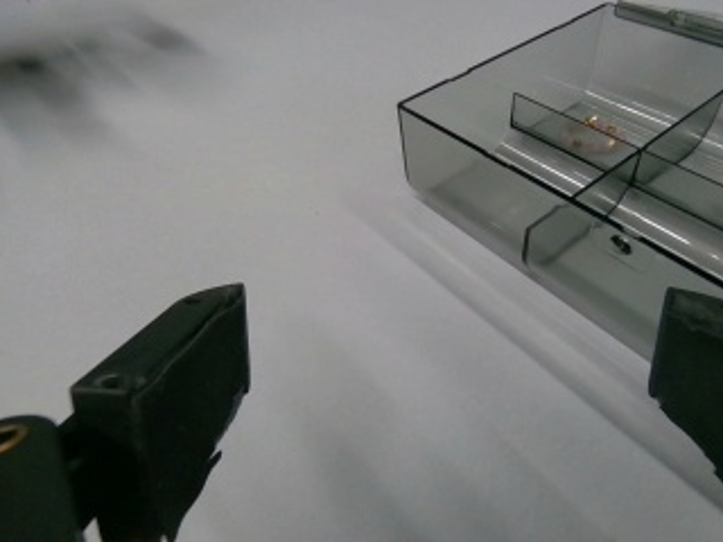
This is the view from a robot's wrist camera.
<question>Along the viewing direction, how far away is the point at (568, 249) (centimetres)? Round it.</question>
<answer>That's 14 cm.</answer>
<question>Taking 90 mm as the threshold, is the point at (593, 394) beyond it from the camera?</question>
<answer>yes</answer>
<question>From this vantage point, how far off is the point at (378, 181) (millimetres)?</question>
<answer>Approximately 216 mm.</answer>
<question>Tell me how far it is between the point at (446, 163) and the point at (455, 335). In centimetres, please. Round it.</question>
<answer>Looks like 6 cm.</answer>
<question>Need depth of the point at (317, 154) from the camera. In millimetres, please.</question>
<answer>237 mm from the camera.</answer>
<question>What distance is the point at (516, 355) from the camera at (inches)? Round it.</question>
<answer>Roughly 6 in from the viewpoint.</answer>
